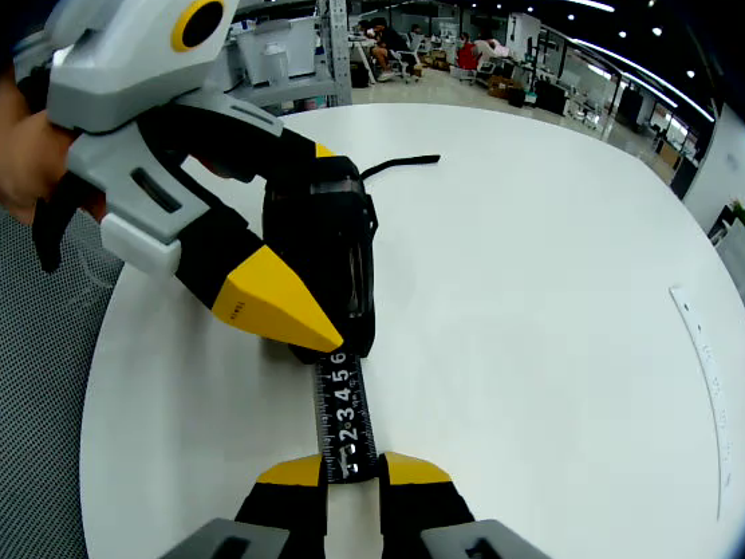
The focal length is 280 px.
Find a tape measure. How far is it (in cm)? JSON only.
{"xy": [347, 445], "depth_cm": 11.4}
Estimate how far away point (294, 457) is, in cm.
12.6
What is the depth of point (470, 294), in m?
0.169
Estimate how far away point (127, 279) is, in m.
0.201
